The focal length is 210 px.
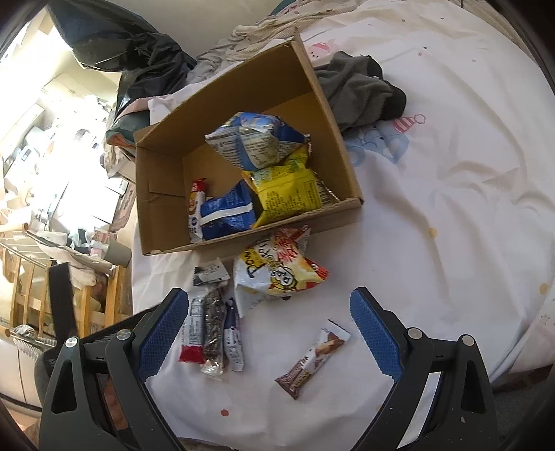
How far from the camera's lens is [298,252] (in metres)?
0.190

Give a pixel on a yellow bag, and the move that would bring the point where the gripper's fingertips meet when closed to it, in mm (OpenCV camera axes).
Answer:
(288,194), offset (19, -74, 88)

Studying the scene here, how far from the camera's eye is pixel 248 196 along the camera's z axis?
270 millimetres

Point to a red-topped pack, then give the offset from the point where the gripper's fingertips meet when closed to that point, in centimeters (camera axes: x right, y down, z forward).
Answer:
[196, 208], offset (-11.4, -7.1, 19.0)

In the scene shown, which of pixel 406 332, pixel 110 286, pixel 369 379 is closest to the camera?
pixel 406 332

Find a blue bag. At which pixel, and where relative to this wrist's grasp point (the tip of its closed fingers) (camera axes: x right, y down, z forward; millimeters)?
(227, 212), offset (-53, -60, 137)

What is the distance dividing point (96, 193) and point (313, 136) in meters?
2.837

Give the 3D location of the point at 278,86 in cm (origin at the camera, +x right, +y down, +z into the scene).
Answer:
(1.3, -18.6, 22.9)

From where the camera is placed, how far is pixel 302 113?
0.255 m

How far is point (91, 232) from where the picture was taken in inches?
67.06

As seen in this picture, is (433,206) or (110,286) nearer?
(433,206)

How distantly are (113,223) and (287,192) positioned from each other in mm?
2671

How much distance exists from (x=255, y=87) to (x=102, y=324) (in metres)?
1.770

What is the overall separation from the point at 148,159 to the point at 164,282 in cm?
21.4

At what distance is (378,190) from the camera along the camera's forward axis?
21.6cm

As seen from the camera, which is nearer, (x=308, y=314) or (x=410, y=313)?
(x=410, y=313)

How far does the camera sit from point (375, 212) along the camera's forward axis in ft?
0.687

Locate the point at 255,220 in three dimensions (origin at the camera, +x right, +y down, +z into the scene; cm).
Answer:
(-1.6, -1.3, 25.7)

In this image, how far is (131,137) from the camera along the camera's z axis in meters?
0.506

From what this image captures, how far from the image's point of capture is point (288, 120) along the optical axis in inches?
10.44
